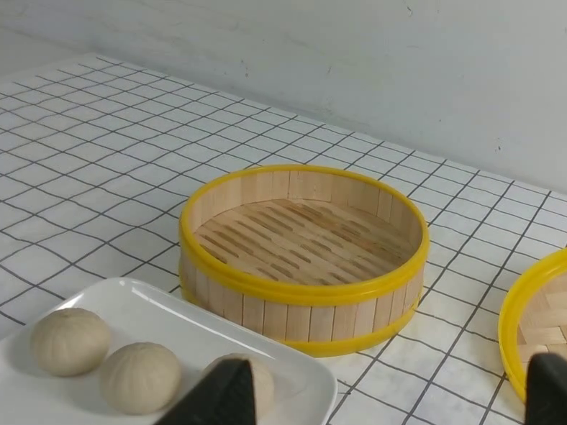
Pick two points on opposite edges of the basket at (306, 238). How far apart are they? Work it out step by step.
Real span ≈ 20.1 cm
Edges: (180, 241), (422, 276)
Apparent span = √((422 − 180)² + (276 − 241)²) = 245 px
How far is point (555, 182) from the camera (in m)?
0.82
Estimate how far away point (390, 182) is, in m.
0.80
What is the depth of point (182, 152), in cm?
81.5
